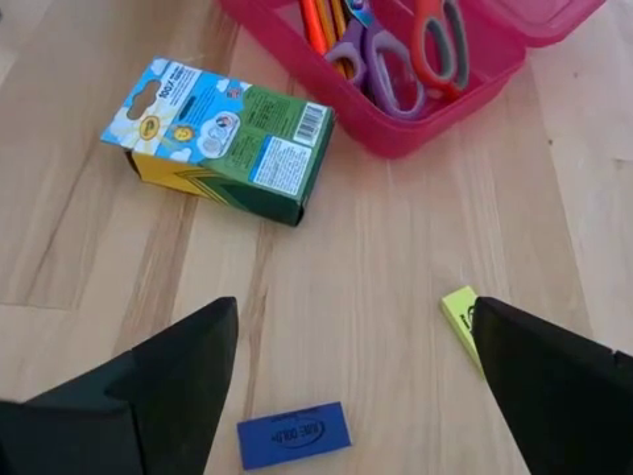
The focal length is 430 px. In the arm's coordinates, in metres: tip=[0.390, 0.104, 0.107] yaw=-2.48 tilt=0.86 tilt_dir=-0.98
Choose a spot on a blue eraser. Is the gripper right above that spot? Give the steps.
Blue eraser: at (282, 437)
Where the gripper would land: (313, 388)
Gap right in the picture ≈ -0.014 m
Gap up in the picture ≈ -0.023 m
Picture right, in the arm's axes = (cos(yaw), sin(yaw)) = (cos(-2.48), sin(-2.48)) = (-0.789, -0.614)
Picture up, in the arm's axes = (-sin(yaw), cos(yaw)) = (0.614, -0.789)
Move = gap right · picture right + gap up · picture up = -0.014 · (-0.789, -0.614) + (-0.023) · (0.614, -0.789) = (-0.003, 0.027) m
Target = tip + move = (0.390, 0.104) + (-0.003, 0.027) = (0.387, 0.131) m
Distance to move = √((-0.003)² + 0.027²) = 0.027 m
Lined up (within 0.02 m)? 0.027 ≥ 0.02, so no
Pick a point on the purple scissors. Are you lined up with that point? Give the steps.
Purple scissors: at (368, 40)
Where the gripper would land: (313, 388)
Gap right in the picture ≈ 0.036 m
Gap up in the picture ≈ 0.228 m
Picture right, in the arm's axes = (cos(yaw), sin(yaw)) = (cos(-2.48), sin(-2.48)) = (-0.789, -0.614)
Picture up, in the arm's axes = (-sin(yaw), cos(yaw)) = (0.614, -0.789)
Move = gap right · picture right + gap up · picture up = 0.036 · (-0.789, -0.614) + 0.228 · (0.614, -0.789) = (0.112, -0.202) m
Target = tip + move = (0.390, 0.104) + (0.112, -0.202) = (0.502, -0.098) m
Distance to move = √(0.112² + (-0.202)²) = 0.231 m
Lined up (within 0.02 m)? 0.231 ≥ 0.02, so no
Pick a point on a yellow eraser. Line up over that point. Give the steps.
Yellow eraser: at (459, 302)
Where the gripper would land: (313, 388)
Gap right in the picture ≈ 0.080 m
Gap up in the picture ≈ 0.046 m
Picture right, in the arm's axes = (cos(yaw), sin(yaw)) = (cos(-2.48), sin(-2.48)) = (-0.789, -0.614)
Picture up, in the arm's axes = (-sin(yaw), cos(yaw)) = (0.614, -0.789)
Move = gap right · picture right + gap up · picture up = 0.080 · (-0.789, -0.614) + 0.046 · (0.614, -0.789) = (-0.035, -0.085) m
Target = tip + move = (0.390, 0.104) + (-0.035, -0.085) = (0.355, 0.019) m
Distance to move = √((-0.035)² + (-0.085)²) = 0.092 m
Lined up before moving (within 0.02 m)? 0.092 ≥ 0.02, so no
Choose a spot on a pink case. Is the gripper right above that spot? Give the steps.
Pink case: at (512, 25)
Where the gripper would land: (313, 388)
Gap right in the picture ≈ 0.136 m
Gap up in the picture ≈ 0.239 m
Picture right, in the arm's axes = (cos(yaw), sin(yaw)) = (cos(-2.48), sin(-2.48)) = (-0.789, -0.614)
Picture up, in the arm's axes = (-sin(yaw), cos(yaw)) = (0.614, -0.789)
Move = gap right · picture right + gap up · picture up = 0.136 · (-0.789, -0.614) + 0.239 · (0.614, -0.789) = (0.039, -0.272) m
Target = tip + move = (0.390, 0.104) + (0.039, -0.272) = (0.429, -0.168) m
Distance to move = √(0.039² + (-0.272)²) = 0.275 m
Lined up (within 0.02 m)? 0.275 ≥ 0.02, so no
